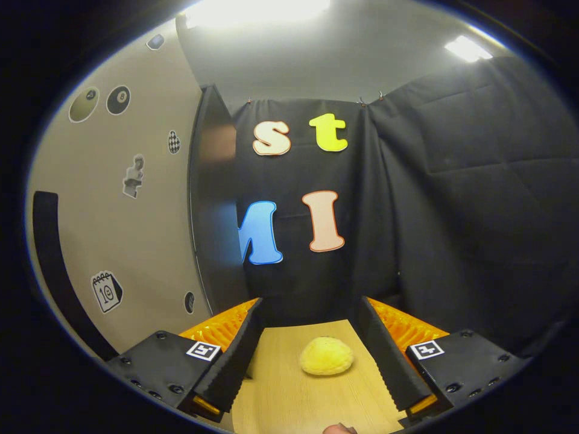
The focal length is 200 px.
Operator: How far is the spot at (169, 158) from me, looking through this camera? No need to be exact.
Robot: The camera is 25 cm from the spot at (169, 158).
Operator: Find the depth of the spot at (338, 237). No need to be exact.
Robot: Estimated at 83 cm.
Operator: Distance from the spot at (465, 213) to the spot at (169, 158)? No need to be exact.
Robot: ~86 cm
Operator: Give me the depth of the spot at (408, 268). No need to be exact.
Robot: I'd estimate 71 cm.
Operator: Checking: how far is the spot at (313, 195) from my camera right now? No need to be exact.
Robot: The depth is 84 cm.
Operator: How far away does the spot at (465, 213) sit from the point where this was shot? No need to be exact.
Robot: Looks like 48 cm.
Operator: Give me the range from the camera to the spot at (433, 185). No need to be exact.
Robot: Somewhere near 60 cm.
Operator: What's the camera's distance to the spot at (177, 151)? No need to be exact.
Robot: About 27 cm.
